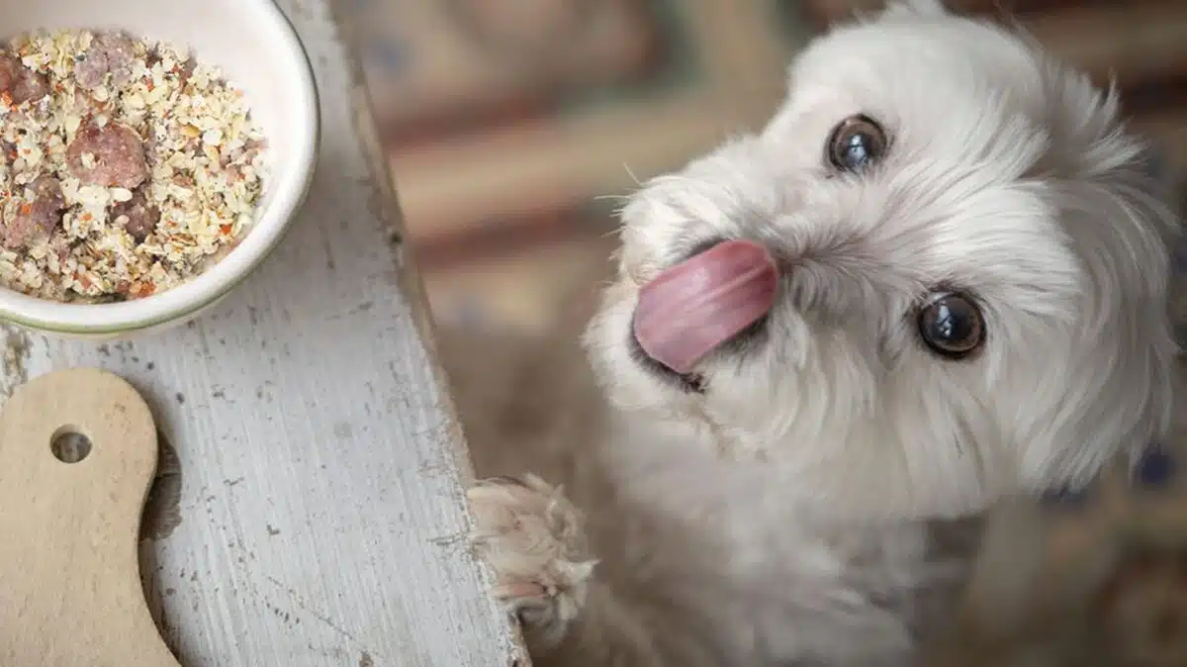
- the ground meat chunk at pixel <108, 156> observed depth (centimetres): 45
- camera range to pixel <714, 522> (centimetres): 57
- pixel <969, 343> depth estimate (centimetres): 51
- depth at pixel <867, 455> (centimetres): 51
- depth reading for pixel <749, 189> (centimetres): 52
